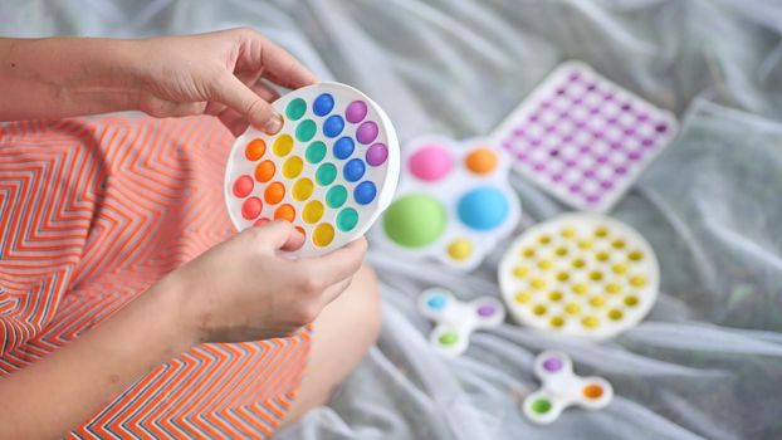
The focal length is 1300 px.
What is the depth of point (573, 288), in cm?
102.4
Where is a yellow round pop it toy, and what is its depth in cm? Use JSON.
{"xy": [580, 277], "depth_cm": 103.0}
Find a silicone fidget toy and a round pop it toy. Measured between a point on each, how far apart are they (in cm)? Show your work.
Silicone fidget toy: at (583, 137), depth ~ 113.8 cm
Round pop it toy: at (316, 167), depth ~ 83.9 cm
Offset in the image plane ~ 22.1 cm
Depth offset = 113.8 - 83.9 = 29.9 cm
Straight-line distance = sqrt(offset in the image plane**2 + depth offset**2) = sqrt(22.1**2 + 29.9**2) = 37.2 cm
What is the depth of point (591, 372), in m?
0.975
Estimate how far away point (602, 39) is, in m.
1.157
